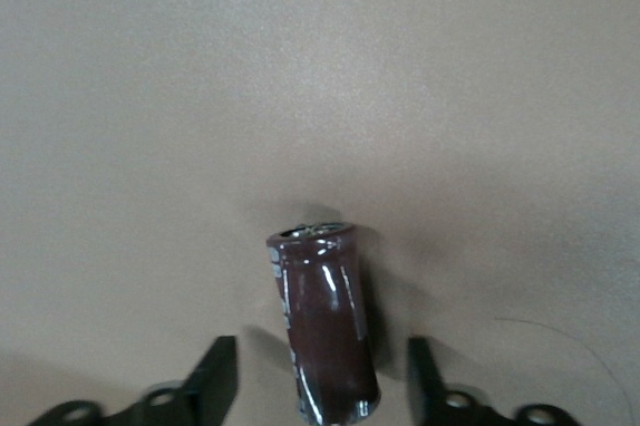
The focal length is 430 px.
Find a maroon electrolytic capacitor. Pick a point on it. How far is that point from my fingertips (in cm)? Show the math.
Where the fingertips would meet: at (321, 372), depth ≈ 16.4 cm
Maroon electrolytic capacitor: at (321, 321), depth ≈ 13.0 cm
Forward = object depth - fingertip depth = 13.0 - 16.4 = -3.4 cm
Right of the fingertips ≈ 0.2 cm
Down from the fingertips ≈ -2.8 cm
Total distance = √(forward² + right² + down²) = √((-3.4)² + 0.2² + (-2.8)²) = 4.4 cm
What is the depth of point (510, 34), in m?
0.137
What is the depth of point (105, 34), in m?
0.159
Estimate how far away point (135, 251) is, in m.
0.169
